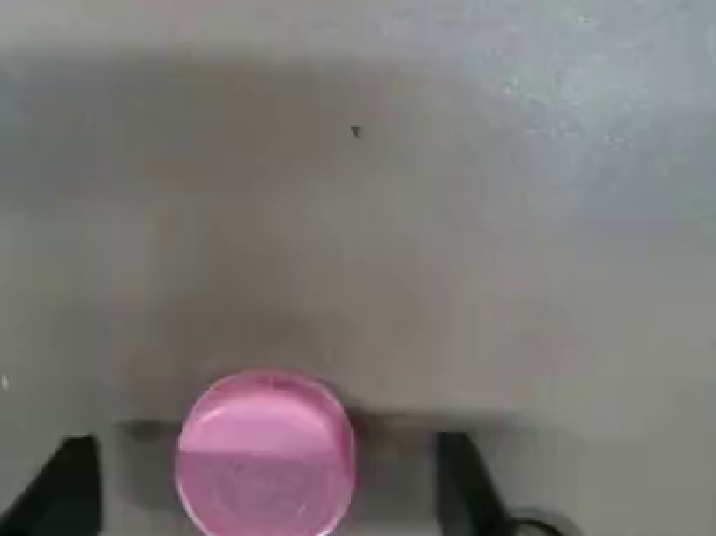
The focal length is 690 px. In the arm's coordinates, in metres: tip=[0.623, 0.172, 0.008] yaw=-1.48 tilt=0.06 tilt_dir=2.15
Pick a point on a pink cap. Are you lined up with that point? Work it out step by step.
Pink cap: at (268, 464)
Where the gripper would land: (273, 448)
Offset right in the image ≈ 0.000 m
Offset up in the image ≈ 0.003 m
Image right, in the arm's axes = (cos(yaw), sin(yaw)) = (cos(-1.48), sin(-1.48)) = (0.091, -0.996)
Image up, in the arm's axes = (-sin(yaw), cos(yaw)) = (0.996, 0.091)
Move = offset right × image right + offset up × image up = 0.000 × (0.091, -0.996) + 0.003 × (0.996, 0.091) = (0.003, 0.000) m
New position = tip + move = (0.623, 0.172) + (0.003, 0.000) = (0.626, 0.172) m
Distance to move = √(0.003² + 0.000²) = 0.003 m
Lined up (within 0.02 m)? 0.003 < 0.02, so yes
